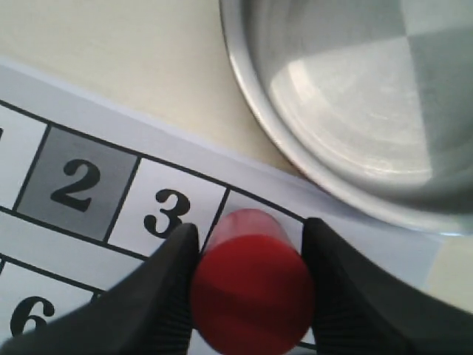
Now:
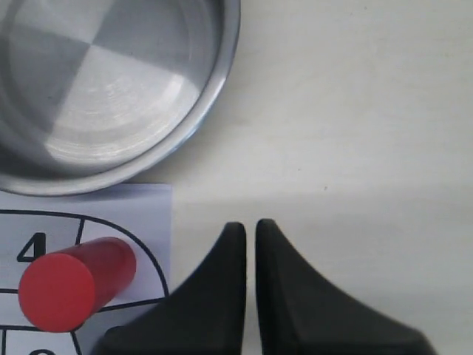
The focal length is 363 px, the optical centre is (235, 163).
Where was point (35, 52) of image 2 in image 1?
[336, 20]
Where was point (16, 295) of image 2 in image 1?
hidden
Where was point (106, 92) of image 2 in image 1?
[402, 99]
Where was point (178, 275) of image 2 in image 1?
hidden
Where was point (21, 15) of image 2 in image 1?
out of view
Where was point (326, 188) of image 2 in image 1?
out of view
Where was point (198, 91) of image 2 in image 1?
out of view
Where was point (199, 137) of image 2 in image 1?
out of view
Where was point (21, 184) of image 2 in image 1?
[350, 190]
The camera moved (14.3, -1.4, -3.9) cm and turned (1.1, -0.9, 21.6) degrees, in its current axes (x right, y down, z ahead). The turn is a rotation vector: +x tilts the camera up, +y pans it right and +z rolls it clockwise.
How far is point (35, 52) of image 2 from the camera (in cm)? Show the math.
In image 1: (336, 20)
Lens distortion: small
Corrected for the turn = (336, 20) rotated by (-1.1, 0.9, -21.6) degrees = (283, -1)
Shift in x = 283 - 35 = 248 px
Pixels from centre = 283 - 235 = 48 px
Depth = (focal length * move right - pixels from centre * move ahead) / shift = (363 * 14.3 - 48 * (-3.9)) / 248 = (5190.9 - (-187.2)) / 248 = 5378.1 / 248 = 21.7 cm
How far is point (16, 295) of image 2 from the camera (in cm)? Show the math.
In image 1: hidden, so can't triangulate
Depth by eye ≈ 21.1 cm
